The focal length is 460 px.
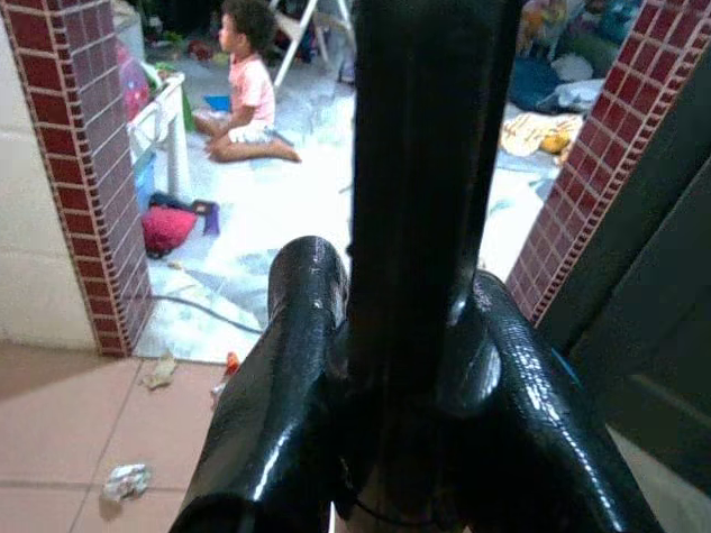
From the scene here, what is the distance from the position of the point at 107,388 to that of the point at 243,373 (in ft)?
3.388

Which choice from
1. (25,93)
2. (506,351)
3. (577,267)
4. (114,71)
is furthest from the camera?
(577,267)

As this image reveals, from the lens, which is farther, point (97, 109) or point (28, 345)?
point (28, 345)

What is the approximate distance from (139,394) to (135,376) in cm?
4.7

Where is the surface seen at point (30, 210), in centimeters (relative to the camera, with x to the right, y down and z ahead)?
(-55.2, -9.6, 77.7)

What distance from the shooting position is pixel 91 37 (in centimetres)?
67.3

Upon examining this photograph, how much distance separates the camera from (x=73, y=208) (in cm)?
76.6

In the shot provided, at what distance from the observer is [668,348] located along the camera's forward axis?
0.899 m

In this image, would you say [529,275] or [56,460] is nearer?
[56,460]

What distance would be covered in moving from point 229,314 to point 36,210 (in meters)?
0.484

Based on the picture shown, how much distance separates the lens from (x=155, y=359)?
1010mm

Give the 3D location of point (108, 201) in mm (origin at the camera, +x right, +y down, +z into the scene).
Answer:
(-433, -114, 800)

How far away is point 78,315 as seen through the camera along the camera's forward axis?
93.6 cm

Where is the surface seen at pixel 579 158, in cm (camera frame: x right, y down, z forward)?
(44.6, -21.5, 90.9)

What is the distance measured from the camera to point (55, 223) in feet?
2.598

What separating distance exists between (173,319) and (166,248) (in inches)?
9.99

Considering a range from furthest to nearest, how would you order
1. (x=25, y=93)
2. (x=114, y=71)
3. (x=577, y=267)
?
(x=577, y=267) → (x=114, y=71) → (x=25, y=93)

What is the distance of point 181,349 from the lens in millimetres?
1041

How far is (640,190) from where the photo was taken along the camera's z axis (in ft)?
2.612

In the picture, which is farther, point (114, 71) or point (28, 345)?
point (28, 345)

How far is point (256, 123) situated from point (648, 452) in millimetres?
1629

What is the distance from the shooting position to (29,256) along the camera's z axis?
84.0cm

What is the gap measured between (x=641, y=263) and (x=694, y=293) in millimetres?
100
